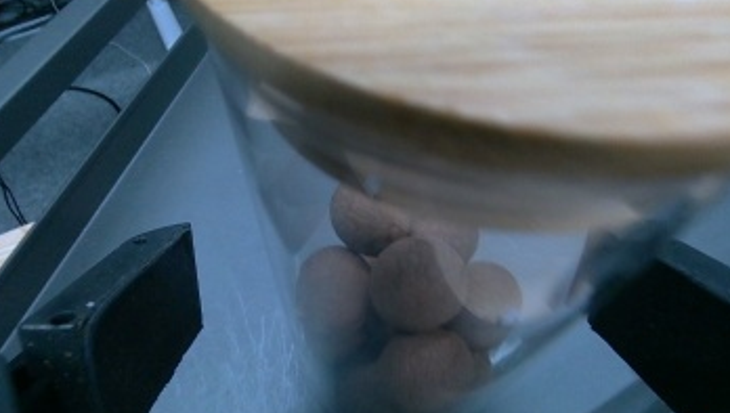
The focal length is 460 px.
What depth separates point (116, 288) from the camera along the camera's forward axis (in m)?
0.064

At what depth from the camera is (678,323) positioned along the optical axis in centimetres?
7.1

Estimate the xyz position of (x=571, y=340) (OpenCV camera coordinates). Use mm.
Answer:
(67, 44, 149)

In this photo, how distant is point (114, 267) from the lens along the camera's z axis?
0.070 metres

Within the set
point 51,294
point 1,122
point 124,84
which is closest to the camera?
point 1,122

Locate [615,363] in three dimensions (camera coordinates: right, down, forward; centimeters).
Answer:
(7.9, 5.0, 14.5)

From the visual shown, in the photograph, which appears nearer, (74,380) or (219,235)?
(74,380)

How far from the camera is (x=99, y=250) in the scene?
16.4 cm

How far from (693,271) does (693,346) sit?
1.1 centimetres

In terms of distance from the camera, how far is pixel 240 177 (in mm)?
185

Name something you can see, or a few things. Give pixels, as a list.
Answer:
- jar (408, 315)

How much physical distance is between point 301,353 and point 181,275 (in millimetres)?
70

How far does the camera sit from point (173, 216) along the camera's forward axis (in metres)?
0.174

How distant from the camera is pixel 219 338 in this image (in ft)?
0.480

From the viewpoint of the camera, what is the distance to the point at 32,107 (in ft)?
0.455

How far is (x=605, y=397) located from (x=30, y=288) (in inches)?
7.47

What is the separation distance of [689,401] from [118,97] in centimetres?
158.7

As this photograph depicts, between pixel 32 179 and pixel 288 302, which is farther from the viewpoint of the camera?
pixel 32 179
